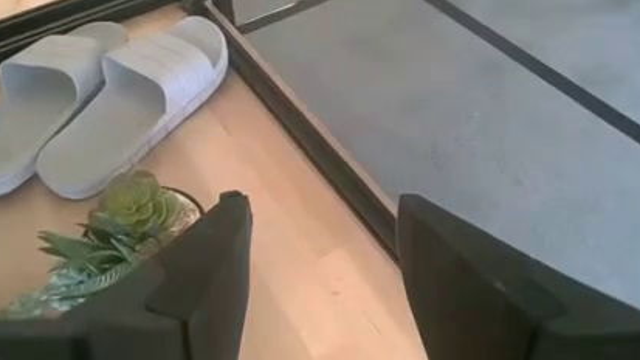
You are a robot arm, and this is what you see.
How far ahead of your fingertips is the light grey-white slide at pixel <166, 70>, counting only the way the gripper faces in inches?
Answer:
Still 16.4 inches.
How much more forward travel do the fingers need to be level with the small green potted plant in inches?
Answer:
9.5 inches forward.
Side offset from my fingertips to the light grey-white slide at pixel <166, 70> in inches?
Answer:
Maybe 5.1 inches to the left.
How far is the small green potted plant displaced sideways from the gripper fingers in inches?
Answer:
4.5 inches to the left.
